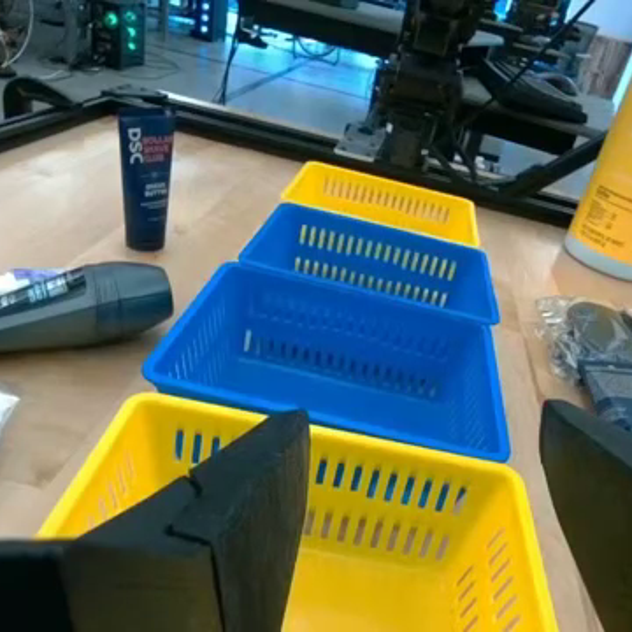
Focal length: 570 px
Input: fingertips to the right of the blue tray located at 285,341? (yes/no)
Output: yes
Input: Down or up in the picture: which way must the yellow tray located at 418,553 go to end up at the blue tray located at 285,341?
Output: up
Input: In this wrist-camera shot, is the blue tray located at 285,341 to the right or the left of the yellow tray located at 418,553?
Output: left
